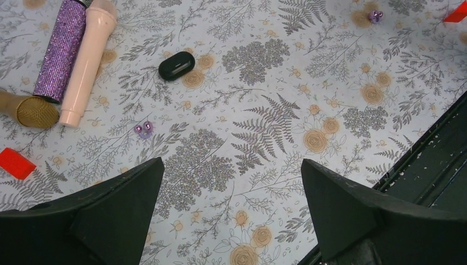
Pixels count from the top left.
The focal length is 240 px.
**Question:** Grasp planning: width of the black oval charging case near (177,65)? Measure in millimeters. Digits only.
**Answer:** 37

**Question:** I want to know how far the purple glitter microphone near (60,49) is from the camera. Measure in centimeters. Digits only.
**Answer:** 38.4

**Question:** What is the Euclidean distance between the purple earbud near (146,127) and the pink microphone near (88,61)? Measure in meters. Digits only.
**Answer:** 0.149

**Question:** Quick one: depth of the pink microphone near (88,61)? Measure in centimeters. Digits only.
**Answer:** 38.9

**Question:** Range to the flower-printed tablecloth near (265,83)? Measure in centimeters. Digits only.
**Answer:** 42.5

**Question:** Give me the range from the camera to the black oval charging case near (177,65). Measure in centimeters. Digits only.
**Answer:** 40.1

